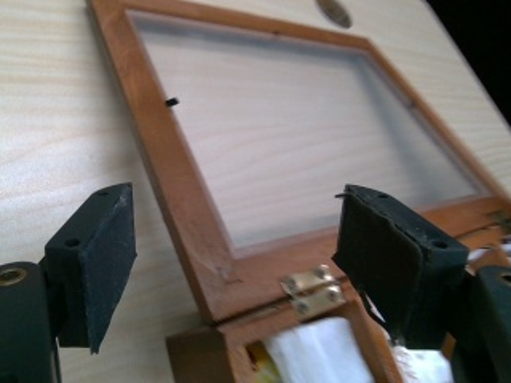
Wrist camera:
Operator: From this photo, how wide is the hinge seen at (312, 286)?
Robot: 1.6 centimeters.
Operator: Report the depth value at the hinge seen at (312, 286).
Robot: 13.1 centimeters.
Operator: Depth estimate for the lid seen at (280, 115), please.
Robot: 24.5 centimeters.
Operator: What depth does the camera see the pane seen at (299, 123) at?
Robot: 25.1 centimeters.
